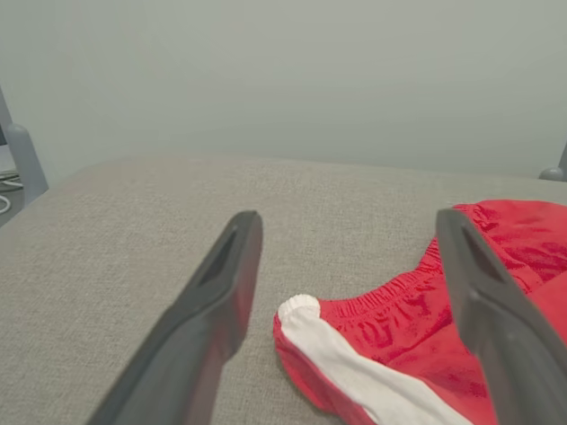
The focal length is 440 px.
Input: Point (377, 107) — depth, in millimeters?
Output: 697 millimeters
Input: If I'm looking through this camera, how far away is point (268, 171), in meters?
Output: 0.454 meters
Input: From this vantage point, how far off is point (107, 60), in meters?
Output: 0.745 meters
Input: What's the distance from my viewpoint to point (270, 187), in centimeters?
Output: 42.1 centimeters
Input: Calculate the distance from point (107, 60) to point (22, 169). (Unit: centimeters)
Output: 31.7 centimeters
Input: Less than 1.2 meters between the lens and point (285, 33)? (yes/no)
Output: yes
